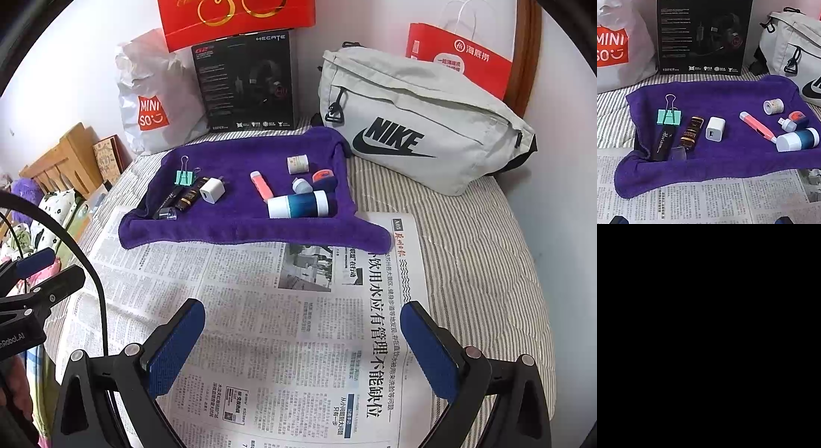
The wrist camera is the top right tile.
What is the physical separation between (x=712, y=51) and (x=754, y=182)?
1.101ft

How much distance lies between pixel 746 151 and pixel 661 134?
0.142 m

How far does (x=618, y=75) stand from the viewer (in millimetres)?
434

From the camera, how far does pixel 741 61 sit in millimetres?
527

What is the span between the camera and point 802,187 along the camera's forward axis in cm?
28.7

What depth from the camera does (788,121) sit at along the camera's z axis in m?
0.369

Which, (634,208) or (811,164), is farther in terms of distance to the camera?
(811,164)

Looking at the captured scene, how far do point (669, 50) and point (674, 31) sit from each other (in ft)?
0.168

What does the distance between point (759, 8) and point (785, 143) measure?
0.401 metres

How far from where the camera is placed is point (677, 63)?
20.29 inches

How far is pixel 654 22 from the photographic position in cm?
46.7

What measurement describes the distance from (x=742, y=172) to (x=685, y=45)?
1.099 ft

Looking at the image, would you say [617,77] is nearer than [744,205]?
No

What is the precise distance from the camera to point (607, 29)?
14.19 inches

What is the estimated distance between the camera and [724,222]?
0.773 feet

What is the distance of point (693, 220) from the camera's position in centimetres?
23.7

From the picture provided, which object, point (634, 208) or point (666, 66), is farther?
point (666, 66)

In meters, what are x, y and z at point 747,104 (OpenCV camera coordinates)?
(0.081, -0.018, 0.438)

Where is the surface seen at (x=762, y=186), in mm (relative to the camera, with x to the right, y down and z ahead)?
(80, 107, 285)

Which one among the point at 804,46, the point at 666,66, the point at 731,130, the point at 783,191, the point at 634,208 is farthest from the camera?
the point at 666,66

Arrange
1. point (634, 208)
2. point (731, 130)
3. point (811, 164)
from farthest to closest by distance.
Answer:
point (731, 130) > point (811, 164) > point (634, 208)

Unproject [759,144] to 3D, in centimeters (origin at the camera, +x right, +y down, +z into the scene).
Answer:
(8.6, 5.3, 34.7)

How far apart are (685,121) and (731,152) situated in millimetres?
106
